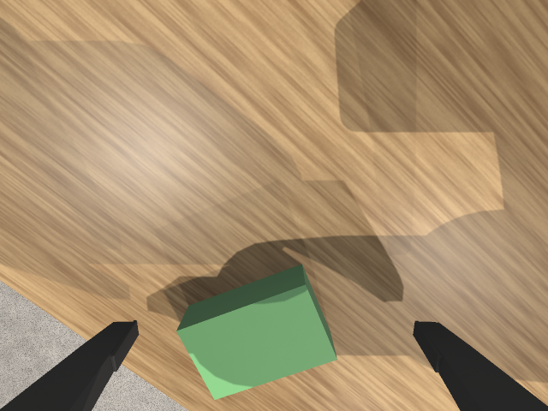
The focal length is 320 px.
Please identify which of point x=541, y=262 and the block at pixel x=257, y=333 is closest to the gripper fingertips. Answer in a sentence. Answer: The block at pixel x=257, y=333 sits closer.
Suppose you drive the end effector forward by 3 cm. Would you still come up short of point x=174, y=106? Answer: no
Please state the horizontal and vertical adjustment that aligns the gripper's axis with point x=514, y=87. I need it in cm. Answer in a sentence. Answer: It needs 7.5 cm right and 7.8 cm up.
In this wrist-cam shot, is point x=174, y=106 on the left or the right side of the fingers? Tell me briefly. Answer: Left, no doubt.
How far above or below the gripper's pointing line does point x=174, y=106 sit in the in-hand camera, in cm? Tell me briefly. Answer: A correction of 7.3 cm up.
